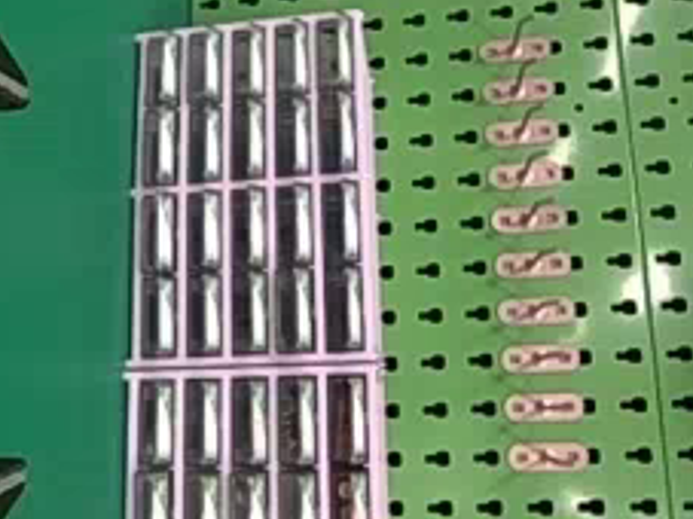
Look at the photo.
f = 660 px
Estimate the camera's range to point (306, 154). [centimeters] 60.7 centimeters
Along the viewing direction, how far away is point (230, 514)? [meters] 0.544 meters
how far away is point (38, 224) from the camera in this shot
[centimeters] 46.3 centimeters
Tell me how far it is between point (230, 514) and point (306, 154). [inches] 12.7 inches
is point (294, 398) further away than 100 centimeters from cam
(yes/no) no
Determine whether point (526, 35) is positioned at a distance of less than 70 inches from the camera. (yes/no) yes
